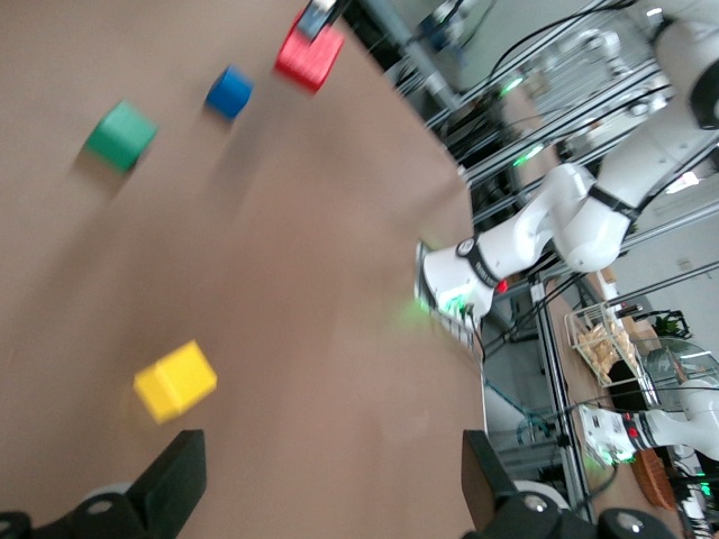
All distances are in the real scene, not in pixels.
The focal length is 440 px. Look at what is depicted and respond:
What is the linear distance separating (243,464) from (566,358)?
172.5 cm

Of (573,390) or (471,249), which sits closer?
(471,249)

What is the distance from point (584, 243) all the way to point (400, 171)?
0.54m

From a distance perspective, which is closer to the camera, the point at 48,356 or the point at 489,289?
the point at 48,356

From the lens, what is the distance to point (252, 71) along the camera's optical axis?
847mm

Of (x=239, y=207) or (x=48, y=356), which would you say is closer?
(x=48, y=356)

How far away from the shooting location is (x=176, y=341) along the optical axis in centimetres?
48.9

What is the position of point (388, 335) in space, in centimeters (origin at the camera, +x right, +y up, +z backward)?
(4.7, -11.3, -81.4)

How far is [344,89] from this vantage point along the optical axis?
1149 mm

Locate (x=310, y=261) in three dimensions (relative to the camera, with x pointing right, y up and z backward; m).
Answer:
(-0.088, 0.023, -0.732)

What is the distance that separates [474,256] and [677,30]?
1.676 ft

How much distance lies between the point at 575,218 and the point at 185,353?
0.74m

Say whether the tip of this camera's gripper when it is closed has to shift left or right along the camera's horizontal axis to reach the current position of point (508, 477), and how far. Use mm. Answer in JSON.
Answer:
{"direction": "right", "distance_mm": 50}

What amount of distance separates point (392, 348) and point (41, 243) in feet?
1.83

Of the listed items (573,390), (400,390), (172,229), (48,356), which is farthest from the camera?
(573,390)

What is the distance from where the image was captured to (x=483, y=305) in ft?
3.39

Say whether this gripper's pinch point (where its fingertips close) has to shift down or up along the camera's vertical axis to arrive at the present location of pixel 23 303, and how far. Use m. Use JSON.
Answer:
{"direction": "up", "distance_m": 0.036}

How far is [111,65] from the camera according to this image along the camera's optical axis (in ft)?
1.93

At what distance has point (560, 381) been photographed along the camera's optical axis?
174.6cm

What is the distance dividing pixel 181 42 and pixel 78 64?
22.1 centimetres

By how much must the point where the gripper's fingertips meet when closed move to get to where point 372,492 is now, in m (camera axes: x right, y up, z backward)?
(0.024, -0.248, -0.453)

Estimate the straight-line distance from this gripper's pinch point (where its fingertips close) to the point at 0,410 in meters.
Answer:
0.34

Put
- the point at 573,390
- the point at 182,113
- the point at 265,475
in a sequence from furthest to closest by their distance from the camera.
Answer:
1. the point at 573,390
2. the point at 182,113
3. the point at 265,475

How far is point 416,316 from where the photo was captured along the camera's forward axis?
36.35 inches

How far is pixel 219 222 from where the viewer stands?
2.013 ft

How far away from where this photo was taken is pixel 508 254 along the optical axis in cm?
93.1

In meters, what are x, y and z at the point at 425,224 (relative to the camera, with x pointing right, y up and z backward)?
(0.167, 0.136, -1.170)
